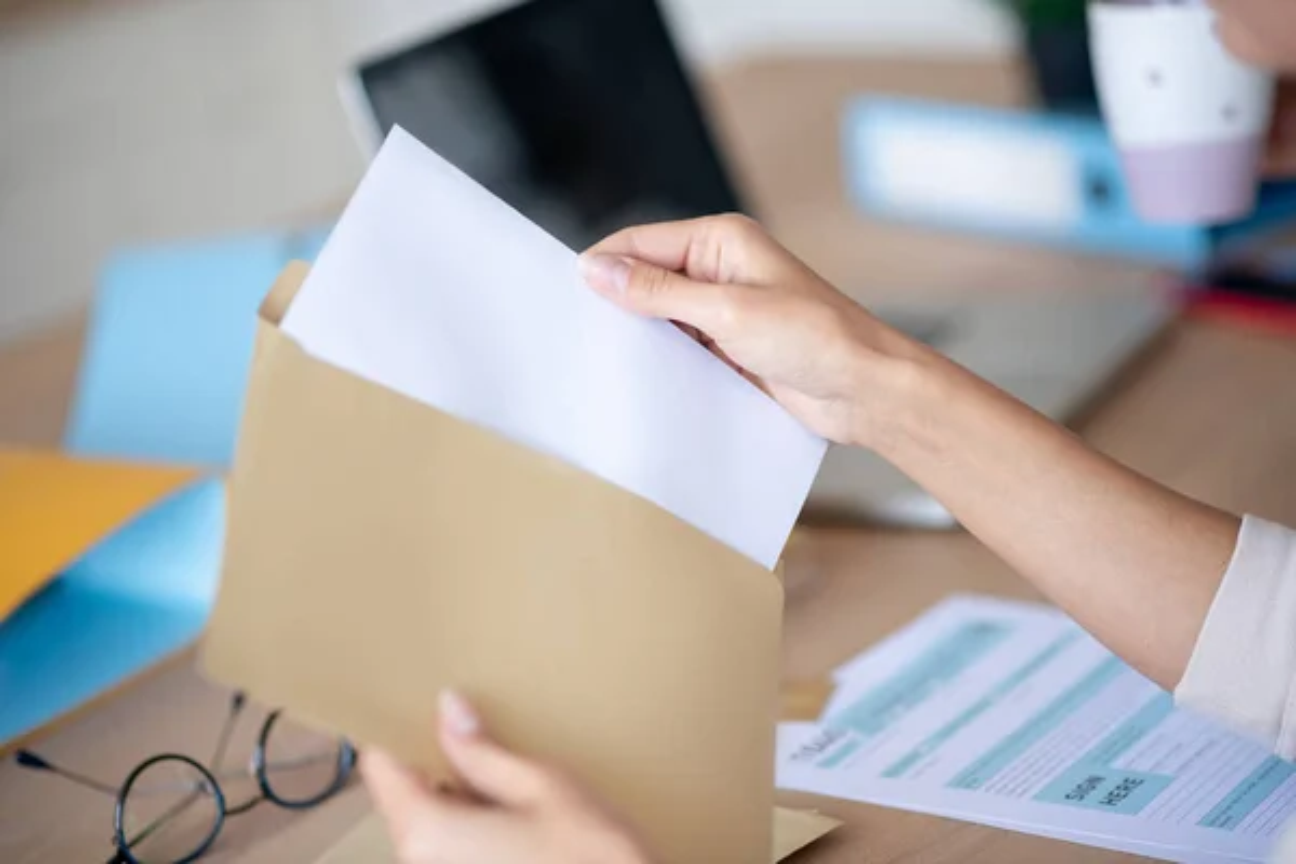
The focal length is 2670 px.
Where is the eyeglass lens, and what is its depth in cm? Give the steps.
Position in the image: (301, 763)
Endpoints: (262, 741), (344, 783)
Apparent size = sqrt((344 - 262)^2 + (783 - 741)^2) = 92 px
Physical size ≈ 4.6 cm
Depth = focal length * physical size / apparent size = 2670 * 4.6 / 92 = 133.5 cm
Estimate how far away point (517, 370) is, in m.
1.13
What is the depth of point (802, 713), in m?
1.34
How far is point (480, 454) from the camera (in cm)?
111.3
